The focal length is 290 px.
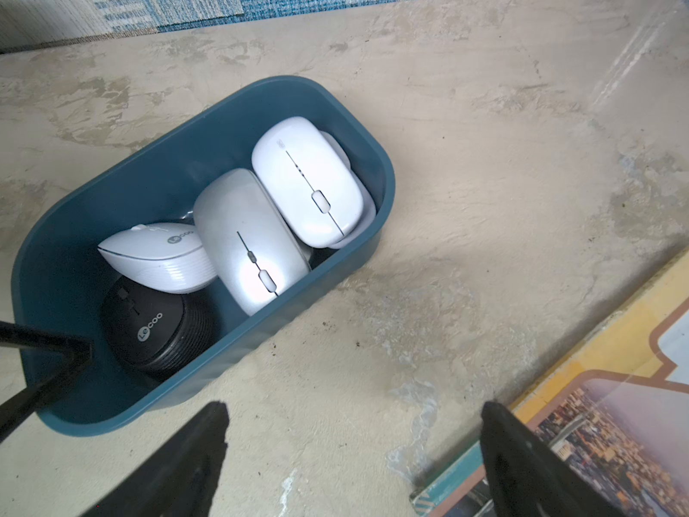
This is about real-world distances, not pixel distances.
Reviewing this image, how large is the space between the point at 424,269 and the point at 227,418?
6.70 inches

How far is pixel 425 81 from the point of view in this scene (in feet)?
0.996

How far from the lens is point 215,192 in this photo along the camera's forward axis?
0.221 meters

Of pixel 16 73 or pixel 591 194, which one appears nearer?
pixel 591 194

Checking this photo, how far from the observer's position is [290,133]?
0.222 metres

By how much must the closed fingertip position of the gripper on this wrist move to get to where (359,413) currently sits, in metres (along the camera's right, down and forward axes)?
(0.007, 0.048, 0.103)

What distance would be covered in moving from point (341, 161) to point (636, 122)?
0.894ft

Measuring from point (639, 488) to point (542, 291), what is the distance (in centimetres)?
11.1

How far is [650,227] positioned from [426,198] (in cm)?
17.1

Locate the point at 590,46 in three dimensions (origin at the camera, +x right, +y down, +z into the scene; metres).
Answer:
(0.257, -0.206, 0.292)

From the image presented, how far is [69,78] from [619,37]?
2.154 feet

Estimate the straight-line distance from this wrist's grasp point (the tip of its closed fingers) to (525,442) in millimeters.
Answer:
49

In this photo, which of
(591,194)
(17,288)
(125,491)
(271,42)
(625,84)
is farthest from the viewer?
(271,42)

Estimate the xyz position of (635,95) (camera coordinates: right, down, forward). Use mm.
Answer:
(274, -143, 262)

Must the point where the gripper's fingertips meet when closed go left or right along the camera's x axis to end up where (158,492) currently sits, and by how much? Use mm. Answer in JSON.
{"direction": "left", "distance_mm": 45}

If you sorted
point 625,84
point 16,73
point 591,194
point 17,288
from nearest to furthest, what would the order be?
point 17,288
point 591,194
point 625,84
point 16,73

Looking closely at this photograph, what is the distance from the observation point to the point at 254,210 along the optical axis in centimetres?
21.0

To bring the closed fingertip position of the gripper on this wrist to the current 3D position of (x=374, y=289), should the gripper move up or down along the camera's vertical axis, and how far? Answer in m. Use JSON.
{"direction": "up", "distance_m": 0.027}

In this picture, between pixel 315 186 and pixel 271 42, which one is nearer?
pixel 315 186

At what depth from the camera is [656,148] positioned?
0.787 feet

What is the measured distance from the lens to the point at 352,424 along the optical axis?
0.647 ft

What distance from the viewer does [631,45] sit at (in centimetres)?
28.6

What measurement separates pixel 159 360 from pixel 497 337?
235 millimetres

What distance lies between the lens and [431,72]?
307mm

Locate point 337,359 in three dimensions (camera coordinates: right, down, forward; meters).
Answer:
(-0.005, 0.069, 0.214)

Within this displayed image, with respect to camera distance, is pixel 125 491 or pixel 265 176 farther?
pixel 265 176

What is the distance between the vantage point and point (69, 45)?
1.378 ft
